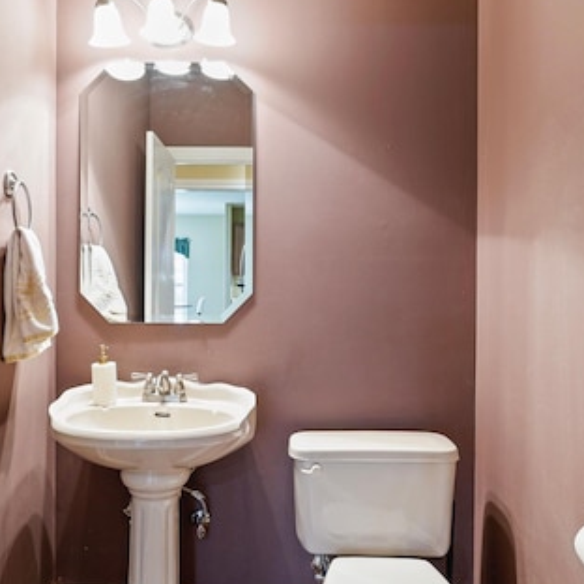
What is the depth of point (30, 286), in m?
1.48
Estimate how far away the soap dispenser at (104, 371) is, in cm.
171.9
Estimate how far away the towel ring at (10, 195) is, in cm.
155.7
